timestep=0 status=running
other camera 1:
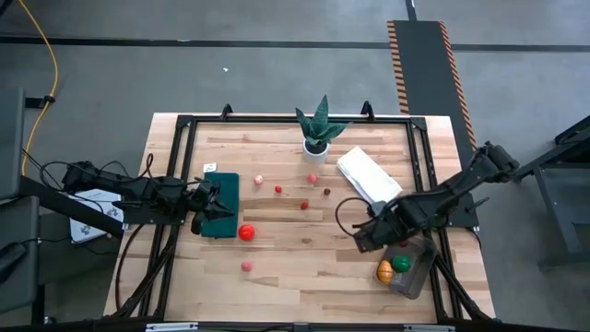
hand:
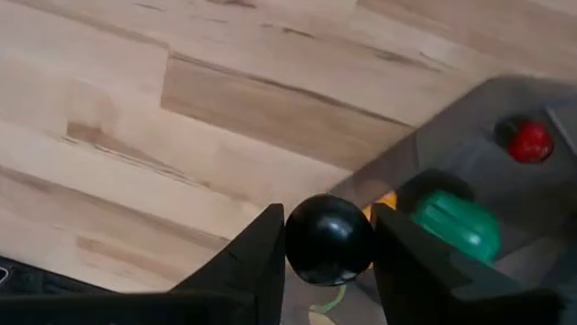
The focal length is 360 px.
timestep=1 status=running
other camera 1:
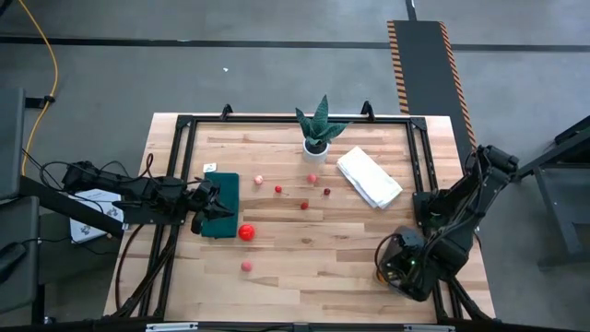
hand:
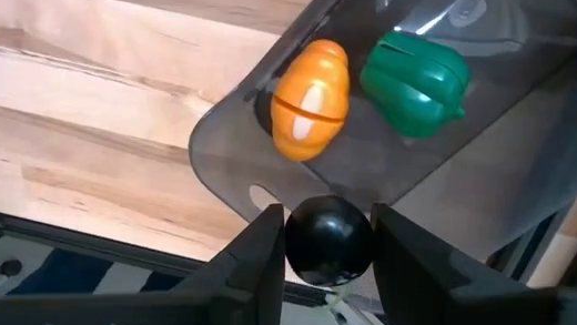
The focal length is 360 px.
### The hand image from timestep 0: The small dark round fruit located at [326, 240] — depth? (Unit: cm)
9.1

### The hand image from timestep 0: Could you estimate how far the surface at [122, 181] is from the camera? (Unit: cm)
27.3

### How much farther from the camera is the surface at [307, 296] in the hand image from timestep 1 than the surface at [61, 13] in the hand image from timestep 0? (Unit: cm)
6.8

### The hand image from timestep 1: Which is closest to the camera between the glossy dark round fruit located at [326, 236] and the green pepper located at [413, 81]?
glossy dark round fruit

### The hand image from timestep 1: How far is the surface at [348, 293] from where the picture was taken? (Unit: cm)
28.6

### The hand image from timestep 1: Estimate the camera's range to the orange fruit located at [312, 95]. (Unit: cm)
19.2

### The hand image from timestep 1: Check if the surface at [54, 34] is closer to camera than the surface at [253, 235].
no

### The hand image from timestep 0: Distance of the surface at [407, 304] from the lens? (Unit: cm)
7.5

